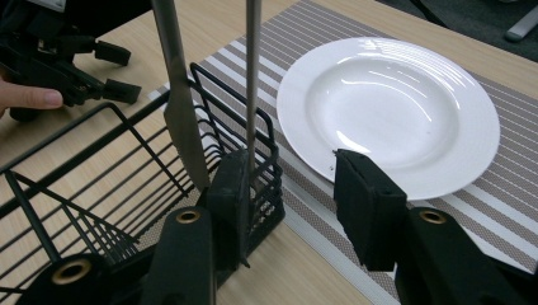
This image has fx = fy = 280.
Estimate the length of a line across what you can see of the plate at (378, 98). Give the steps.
Actual size ≈ 20.6 cm
Opposite edges: (279, 90), (498, 143)
Size in pixels = √((498 − 279)² + (143 − 90)²) = 225 px
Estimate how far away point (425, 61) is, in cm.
30.9
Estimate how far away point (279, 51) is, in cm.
38.2
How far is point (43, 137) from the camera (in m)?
0.322
